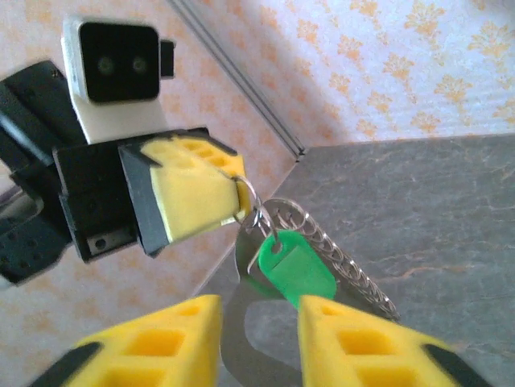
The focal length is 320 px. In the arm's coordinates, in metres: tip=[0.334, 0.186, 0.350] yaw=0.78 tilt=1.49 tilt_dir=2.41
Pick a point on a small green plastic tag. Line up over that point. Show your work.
Small green plastic tag: pixel (295, 270)
Where the gripper would land: below the picture
Offset right in the picture ≈ -0.001 m
Offset up in the picture ≈ 0.037 m
Picture right, in the arm's axes = (cos(yaw), sin(yaw)) = (cos(0.78), sin(0.78)) = (0.711, 0.703)
Picture up, in the arm's axes = (-sin(yaw), cos(yaw)) = (-0.703, 0.711)
Move = offset right × picture right + offset up × picture up = -0.001 × (0.711, 0.703) + 0.037 × (-0.703, 0.711) = (-0.027, 0.026) m
New position = tip + move = (0.334, 0.186) + (-0.027, 0.026) = (0.307, 0.212) m
Distance to move = √((-0.027)² + 0.026²) = 0.037 m
Lined up before the move (within 0.02 m)? 0.037 ≥ 0.02, so no
